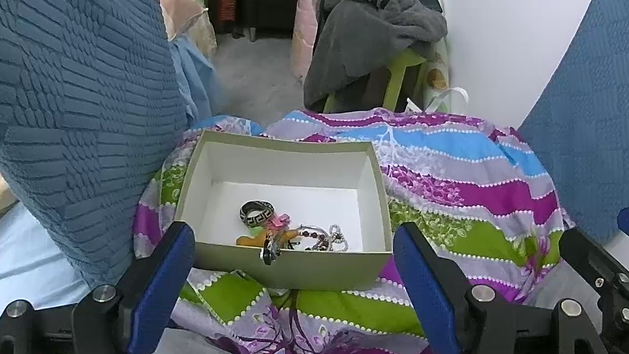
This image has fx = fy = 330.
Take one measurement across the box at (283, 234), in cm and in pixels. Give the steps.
True span ≈ 19.7 cm
Edge pixels: (279, 288), (290, 141)
Span in the image = √((290 - 279)² + (288 - 141)²) = 147 px
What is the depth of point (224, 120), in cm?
54.0
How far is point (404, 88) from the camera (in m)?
1.020
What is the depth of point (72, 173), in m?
0.219
